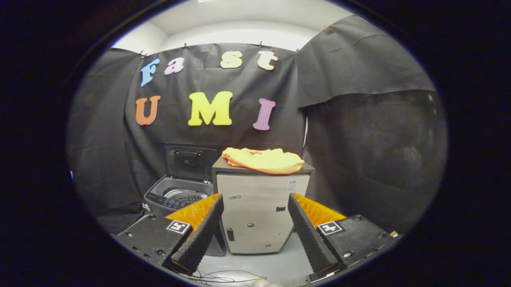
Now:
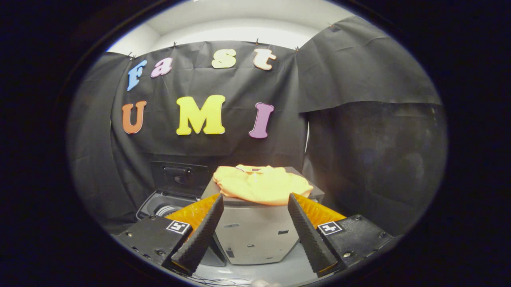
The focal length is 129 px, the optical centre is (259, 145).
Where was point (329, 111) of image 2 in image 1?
[323, 105]
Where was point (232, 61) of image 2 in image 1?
[238, 62]
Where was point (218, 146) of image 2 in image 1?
[225, 137]
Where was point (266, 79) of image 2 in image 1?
[268, 78]
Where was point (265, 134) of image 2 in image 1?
[267, 127]
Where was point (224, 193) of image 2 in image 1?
[231, 163]
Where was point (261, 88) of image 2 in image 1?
[264, 86]
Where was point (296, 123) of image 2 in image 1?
[296, 118]
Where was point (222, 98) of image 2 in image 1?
[230, 94]
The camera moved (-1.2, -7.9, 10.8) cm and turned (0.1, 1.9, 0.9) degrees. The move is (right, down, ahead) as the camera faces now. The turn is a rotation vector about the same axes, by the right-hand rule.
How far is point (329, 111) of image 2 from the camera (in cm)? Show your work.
In image 1: (323, 105)
Lens distortion: too large to triangulate
Estimated depth ≈ 67.0 cm
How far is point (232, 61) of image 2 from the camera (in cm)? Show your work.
In image 1: (238, 62)
Lens distortion: too large to triangulate
Estimated depth ≈ 76.8 cm
